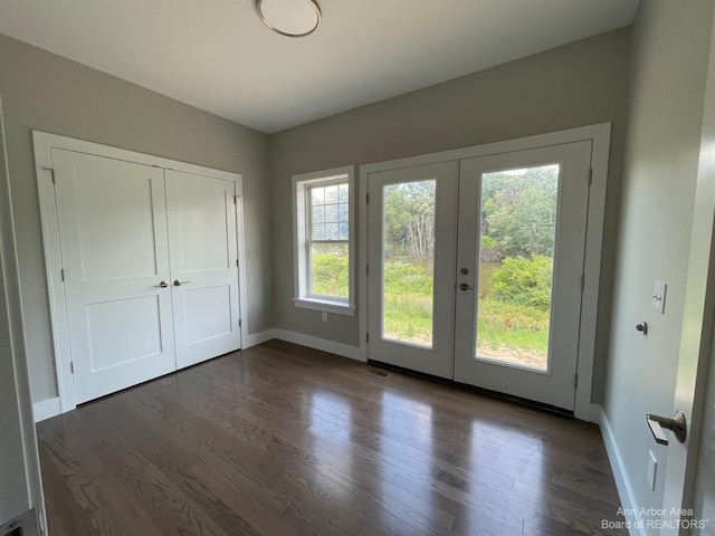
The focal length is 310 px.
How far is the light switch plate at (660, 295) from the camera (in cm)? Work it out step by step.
Opposite edges: (662, 281), (659, 313)
Real span ≈ 12.8 cm
Span in the image = sqrt((662 - 659)^2 + (313 - 281)^2) = 32 px
Distance = focal length * real span / span in the image = 310 * 12.8 / 32 = 124.0 cm
